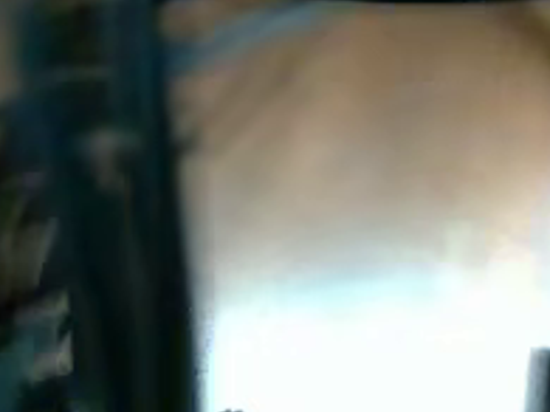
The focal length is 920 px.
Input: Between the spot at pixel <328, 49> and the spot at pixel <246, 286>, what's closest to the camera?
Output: The spot at pixel <246, 286>
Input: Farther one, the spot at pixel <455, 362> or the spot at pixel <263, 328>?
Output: The spot at pixel <455, 362>
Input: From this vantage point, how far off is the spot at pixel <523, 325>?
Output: 68cm
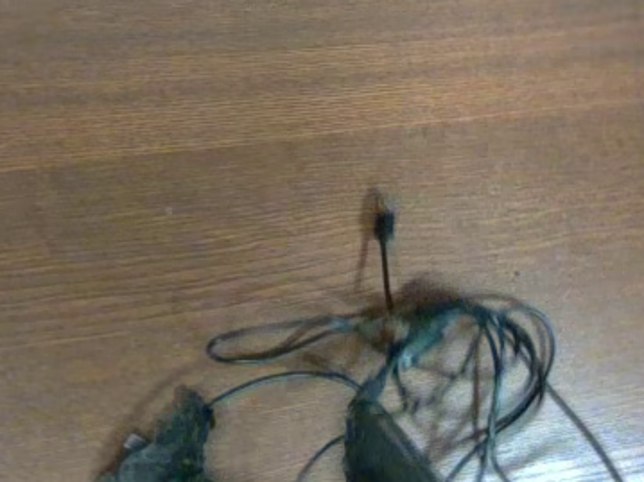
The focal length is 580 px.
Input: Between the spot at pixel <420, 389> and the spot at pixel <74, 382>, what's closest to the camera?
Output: The spot at pixel <74, 382>
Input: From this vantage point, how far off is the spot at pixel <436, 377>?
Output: 39cm
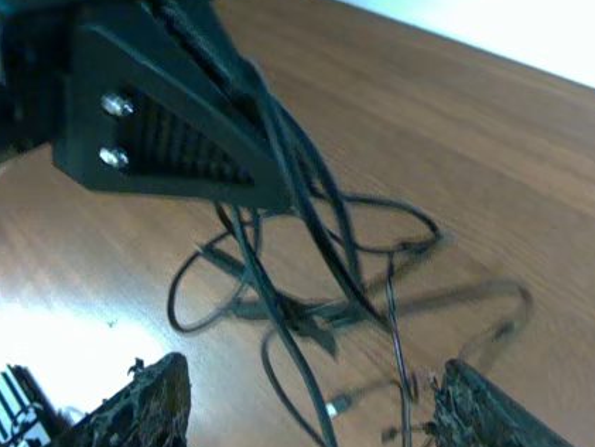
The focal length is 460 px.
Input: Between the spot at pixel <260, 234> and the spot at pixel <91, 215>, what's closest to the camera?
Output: The spot at pixel <260, 234>
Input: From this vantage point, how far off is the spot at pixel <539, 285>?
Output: 47cm
